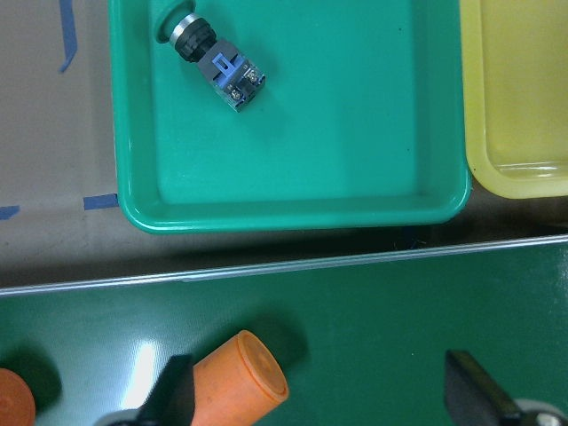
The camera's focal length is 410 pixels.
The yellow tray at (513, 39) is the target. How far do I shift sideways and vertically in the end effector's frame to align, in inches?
It's 6.3in to the right and 6.7in up in the gripper's frame.
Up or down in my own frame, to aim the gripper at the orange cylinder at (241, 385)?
Go down.
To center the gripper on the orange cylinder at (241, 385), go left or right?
Left, I think.
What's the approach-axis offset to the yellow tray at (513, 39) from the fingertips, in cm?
16.9cm more.
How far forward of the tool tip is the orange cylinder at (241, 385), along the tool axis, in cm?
Close to 6.2cm.
